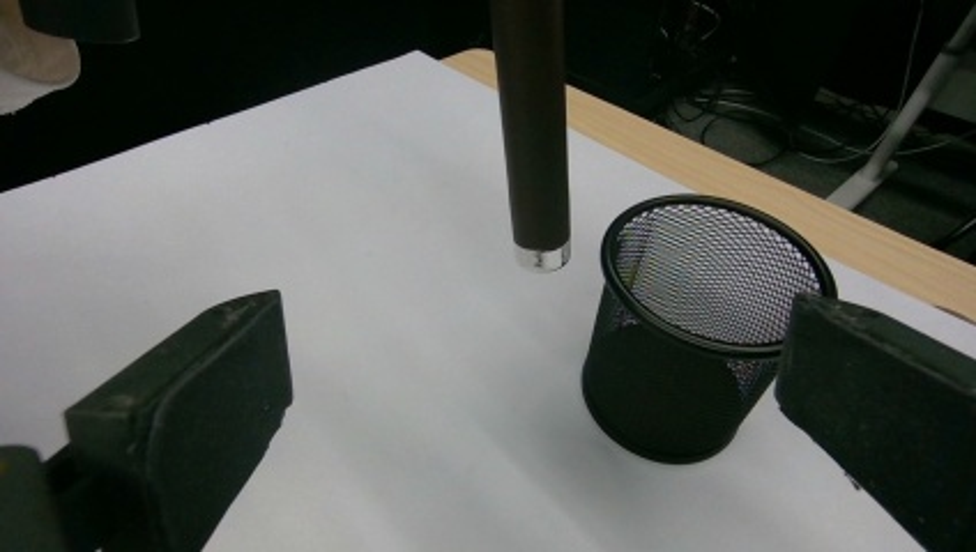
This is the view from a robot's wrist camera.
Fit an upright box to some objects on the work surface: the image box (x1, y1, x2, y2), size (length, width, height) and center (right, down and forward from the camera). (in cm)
1. black mesh pen holder: [582, 195, 836, 465], [8.7, 8.3, 9.8], [9.0, 2.8, 23.8] cm

